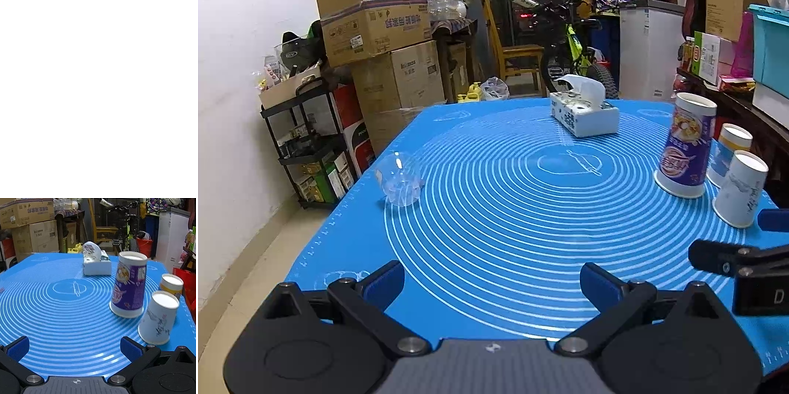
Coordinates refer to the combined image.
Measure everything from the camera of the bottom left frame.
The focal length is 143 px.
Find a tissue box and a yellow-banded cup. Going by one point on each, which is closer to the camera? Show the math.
Tissue box: pixel (96, 262), depth ~ 42.8 cm
Yellow-banded cup: pixel (171, 287), depth ~ 23.6 cm
Compare the depths: 23.6 < 42.8
Closer to the camera: yellow-banded cup
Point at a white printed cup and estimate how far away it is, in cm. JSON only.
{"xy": [159, 317], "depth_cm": 19.7}
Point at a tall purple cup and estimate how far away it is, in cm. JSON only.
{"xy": [129, 285], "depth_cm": 25.1}
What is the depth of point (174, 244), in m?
1.118
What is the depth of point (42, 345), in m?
0.238
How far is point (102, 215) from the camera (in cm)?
261.9
